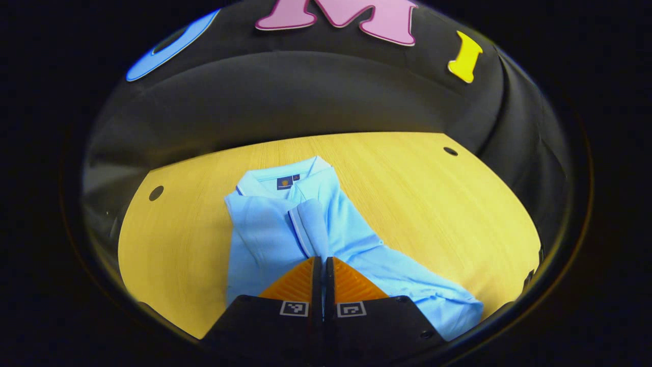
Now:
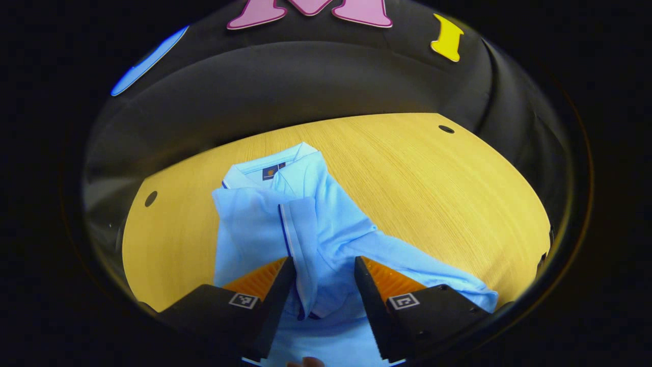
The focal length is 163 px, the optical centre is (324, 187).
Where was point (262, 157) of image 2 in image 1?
[276, 166]
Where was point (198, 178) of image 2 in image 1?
[209, 179]
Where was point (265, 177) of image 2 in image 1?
[279, 187]
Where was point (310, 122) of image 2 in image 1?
[323, 135]
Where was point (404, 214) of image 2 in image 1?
[406, 231]
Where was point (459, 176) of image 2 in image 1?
[458, 198]
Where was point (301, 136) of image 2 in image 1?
[314, 148]
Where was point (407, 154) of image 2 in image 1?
[412, 174]
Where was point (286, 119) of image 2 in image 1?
[300, 130]
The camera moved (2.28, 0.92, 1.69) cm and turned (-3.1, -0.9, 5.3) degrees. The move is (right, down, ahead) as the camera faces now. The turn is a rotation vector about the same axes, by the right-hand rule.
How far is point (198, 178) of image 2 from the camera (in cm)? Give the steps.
Same point in image 1: (209, 179)
Lens distortion: too large to triangulate
Depth ~ 26.1 cm
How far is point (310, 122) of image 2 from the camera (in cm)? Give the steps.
Same point in image 1: (323, 135)
Lens distortion: too large to triangulate
Depth ~ 37.4 cm
